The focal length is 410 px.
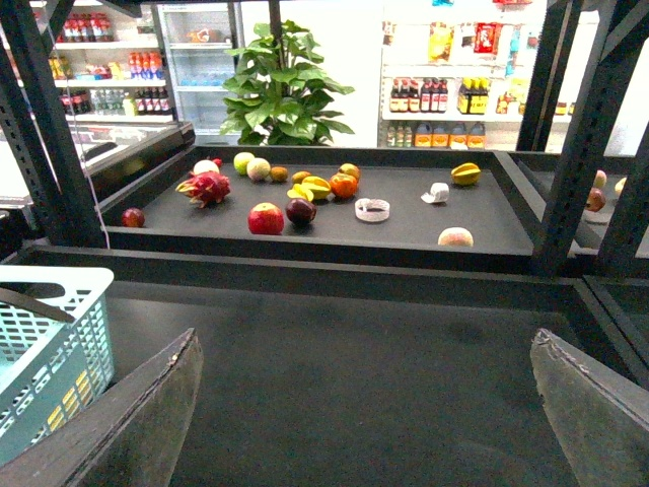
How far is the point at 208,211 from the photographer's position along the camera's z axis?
118.3 centimetres

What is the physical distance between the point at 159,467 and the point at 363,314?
2.378ft

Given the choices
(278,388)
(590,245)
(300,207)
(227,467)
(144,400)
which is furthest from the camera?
(300,207)

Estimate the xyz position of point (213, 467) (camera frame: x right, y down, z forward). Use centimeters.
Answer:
(-14.7, 28.9, 52.9)

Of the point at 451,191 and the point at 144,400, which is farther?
the point at 451,191

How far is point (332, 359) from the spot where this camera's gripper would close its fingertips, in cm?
61.1

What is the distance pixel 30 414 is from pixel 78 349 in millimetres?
94

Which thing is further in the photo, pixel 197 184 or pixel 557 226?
pixel 197 184

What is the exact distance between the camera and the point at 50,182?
883 mm

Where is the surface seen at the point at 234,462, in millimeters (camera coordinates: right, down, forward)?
(-120, 285, 536)

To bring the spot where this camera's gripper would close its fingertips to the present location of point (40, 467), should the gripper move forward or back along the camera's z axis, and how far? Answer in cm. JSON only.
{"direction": "back", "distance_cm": 4.1}

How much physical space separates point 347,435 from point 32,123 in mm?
861

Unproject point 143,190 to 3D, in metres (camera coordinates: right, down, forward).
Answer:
(-0.550, -0.177, 1.220)

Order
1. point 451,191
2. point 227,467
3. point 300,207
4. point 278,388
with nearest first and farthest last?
1. point 227,467
2. point 278,388
3. point 300,207
4. point 451,191

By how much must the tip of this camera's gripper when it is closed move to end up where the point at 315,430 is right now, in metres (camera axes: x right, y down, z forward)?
(-0.021, 0.238, 0.474)

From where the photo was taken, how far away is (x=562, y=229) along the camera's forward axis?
735 millimetres

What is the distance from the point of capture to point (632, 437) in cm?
7.0

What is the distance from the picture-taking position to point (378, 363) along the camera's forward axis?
680mm

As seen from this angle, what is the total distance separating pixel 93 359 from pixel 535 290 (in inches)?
30.19

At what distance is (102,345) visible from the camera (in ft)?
1.96

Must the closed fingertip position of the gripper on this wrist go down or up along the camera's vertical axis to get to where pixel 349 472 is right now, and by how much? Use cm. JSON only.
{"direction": "down", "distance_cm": 26.9}

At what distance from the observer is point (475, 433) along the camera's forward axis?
567 mm

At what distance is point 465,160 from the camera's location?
1.48m

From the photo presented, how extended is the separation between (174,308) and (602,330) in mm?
769

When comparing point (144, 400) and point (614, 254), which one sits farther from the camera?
point (614, 254)

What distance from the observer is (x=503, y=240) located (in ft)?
3.35

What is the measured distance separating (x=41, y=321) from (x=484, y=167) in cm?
139.6
